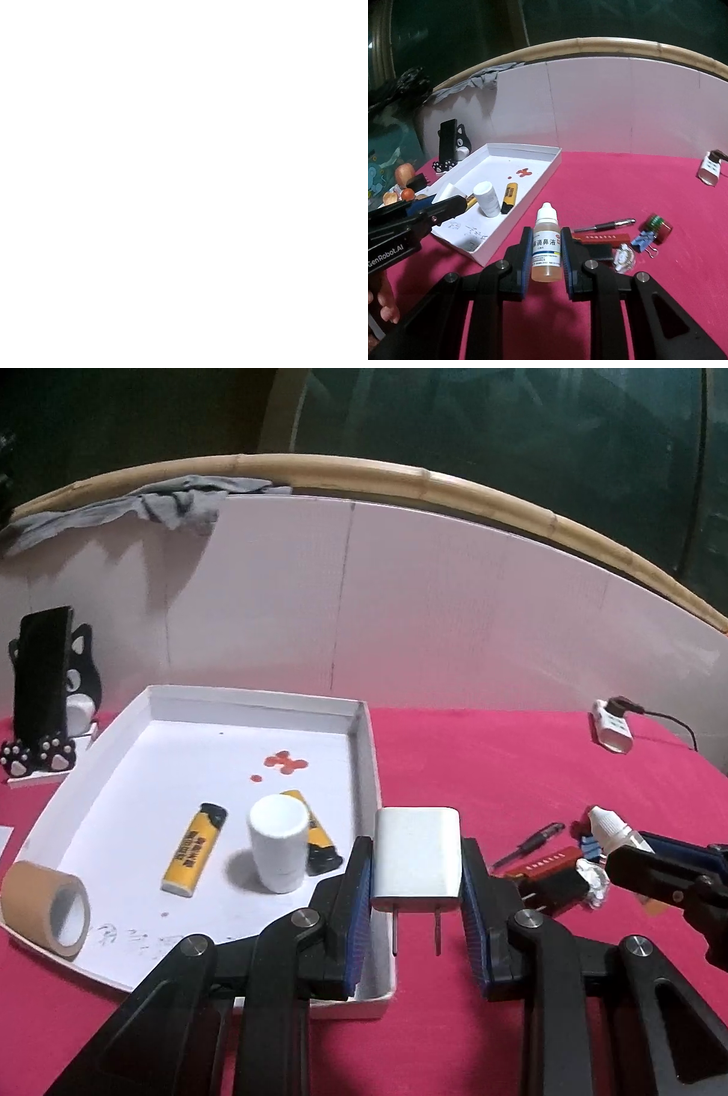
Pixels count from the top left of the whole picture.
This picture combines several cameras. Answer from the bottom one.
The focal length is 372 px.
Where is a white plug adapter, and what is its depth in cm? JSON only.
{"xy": [416, 859], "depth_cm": 10.1}
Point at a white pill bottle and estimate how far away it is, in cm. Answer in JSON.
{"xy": [277, 843], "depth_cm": 18.8}
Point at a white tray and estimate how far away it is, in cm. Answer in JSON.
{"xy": [250, 703], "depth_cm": 35.8}
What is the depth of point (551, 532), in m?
0.434
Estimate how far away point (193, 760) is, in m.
0.304
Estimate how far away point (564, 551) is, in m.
0.460
